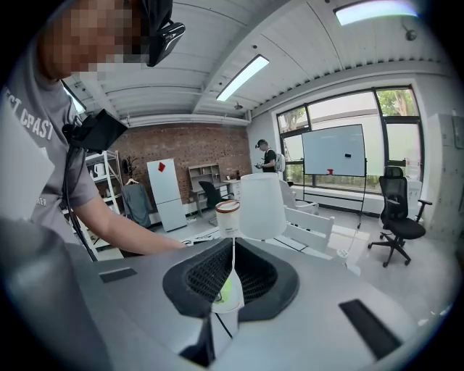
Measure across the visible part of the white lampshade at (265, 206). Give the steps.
Physical span ≈ 12.4 cm
Opposite edges: (240, 206), (283, 206)
Span in the image = 283 - 240 = 43 px
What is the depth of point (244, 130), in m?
3.70
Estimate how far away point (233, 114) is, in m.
3.29
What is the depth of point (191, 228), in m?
2.24
